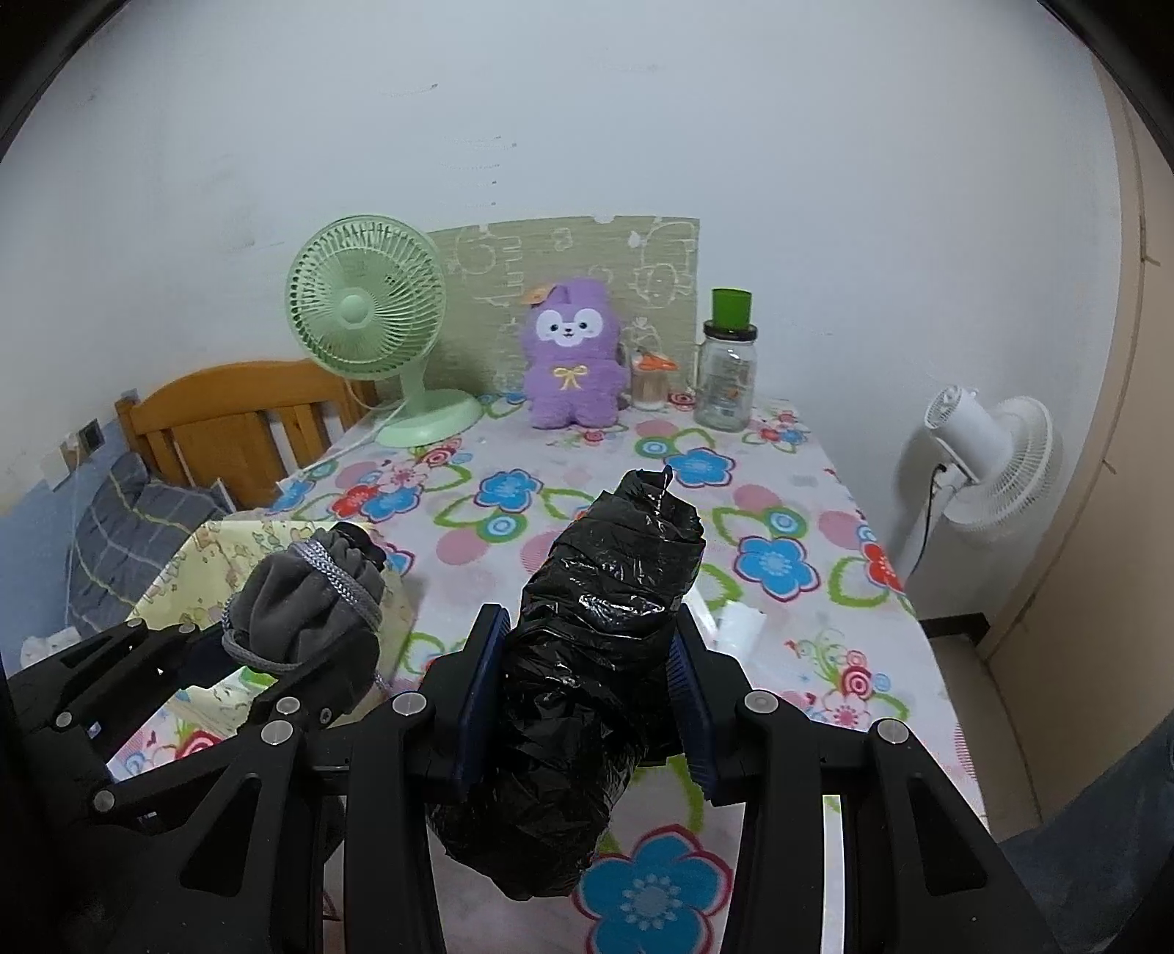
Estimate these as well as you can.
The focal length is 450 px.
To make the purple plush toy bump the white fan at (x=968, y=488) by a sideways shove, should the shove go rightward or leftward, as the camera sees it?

Rightward

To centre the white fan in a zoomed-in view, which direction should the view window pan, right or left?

Right

